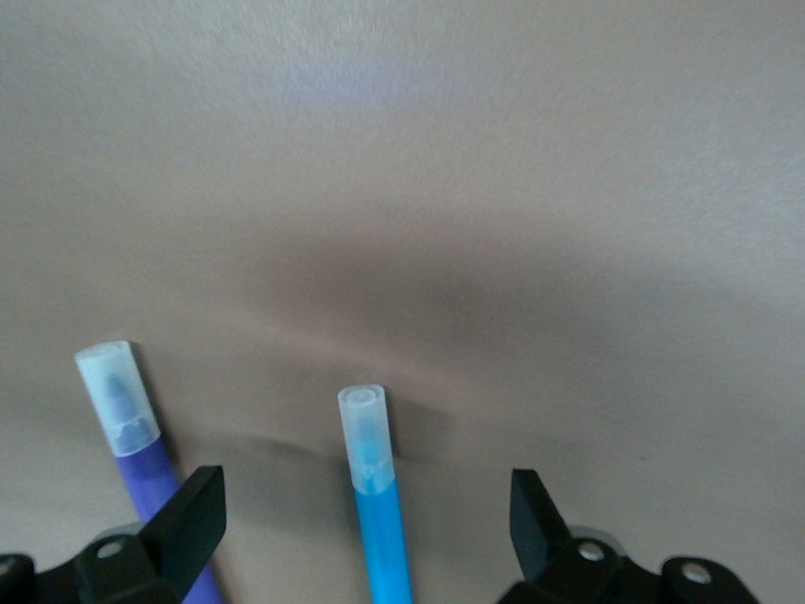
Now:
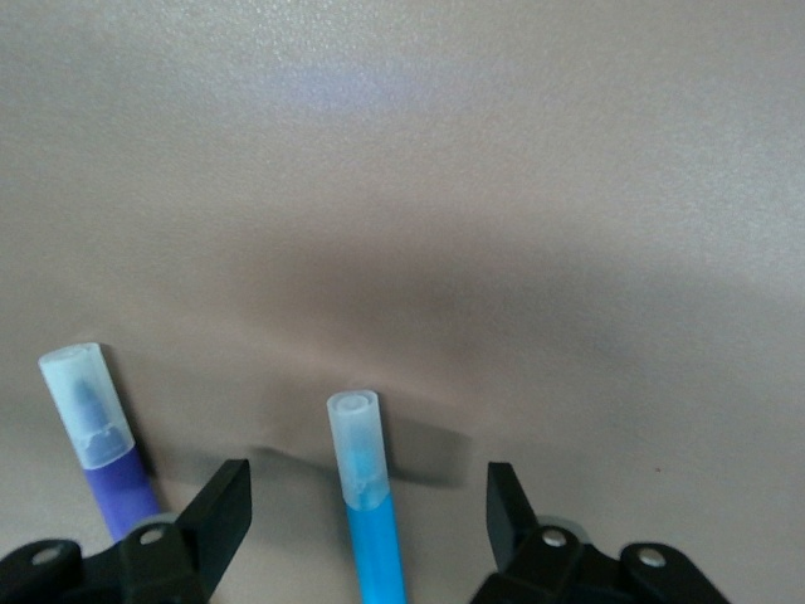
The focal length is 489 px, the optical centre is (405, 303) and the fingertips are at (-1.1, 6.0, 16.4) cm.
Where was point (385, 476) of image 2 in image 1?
[390, 463]
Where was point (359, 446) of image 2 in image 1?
[367, 435]
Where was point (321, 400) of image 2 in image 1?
[332, 391]
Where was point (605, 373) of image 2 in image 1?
[593, 368]
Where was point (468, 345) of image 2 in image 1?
[467, 342]
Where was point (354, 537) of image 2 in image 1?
[361, 520]
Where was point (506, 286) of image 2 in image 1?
[502, 289]
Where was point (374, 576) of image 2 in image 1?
[380, 555]
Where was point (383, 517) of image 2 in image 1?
[389, 500]
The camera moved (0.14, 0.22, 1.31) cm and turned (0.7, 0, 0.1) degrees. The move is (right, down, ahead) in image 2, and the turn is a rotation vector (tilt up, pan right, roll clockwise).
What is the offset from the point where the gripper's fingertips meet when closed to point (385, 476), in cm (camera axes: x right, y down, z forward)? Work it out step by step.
Match in image 1: (390, 463)
Lens distortion: small
Without the rotation = (390, 463) rotated by (-0.7, 0, -0.1) degrees = (390, 470)
Shift in y = 470 - 476 = -6 px, too small to triangulate
Depth ≈ 15.8 cm
Right of the camera = (x - centre x) × depth / focal length = (385 - 405) × 15.8 / 489 = -0.6 cm
Down from the camera = (y - centre y) × depth / focal length = (476 - 303) × 15.8 / 489 = 5.6 cm
From the fingertips = (right, down, depth) - fingertips = (-0.6, 5.6, 15.8) - (-1.1, 6.0, 16.4) = (0.5, -0.4, -0.6) cm
Between the fingers? yes
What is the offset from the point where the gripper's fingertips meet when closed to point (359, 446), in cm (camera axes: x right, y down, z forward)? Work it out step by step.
Match in image 1: (367, 435)
Lens distortion: small
Without the rotation = (367, 435) rotated by (-0.7, 0, -0.1) degrees = (367, 441)
Shift in x = 367 - 359 = 8 px, too small to triangulate
Depth ≈ 15.0 cm
Right of the camera = (x - centre x) × depth / focal length = (359 - 405) × 15.0 / 489 = -1.4 cm
Down from the camera = (y - centre y) × depth / focal length = (446 - 303) × 15.0 / 489 = 4.4 cm
From the fingertips = (right, down, depth) - fingertips = (-1.4, 4.4, 15.0) - (-1.1, 6.0, 16.4) = (-0.3, -1.6, -1.4) cm
Between the fingers? maybe
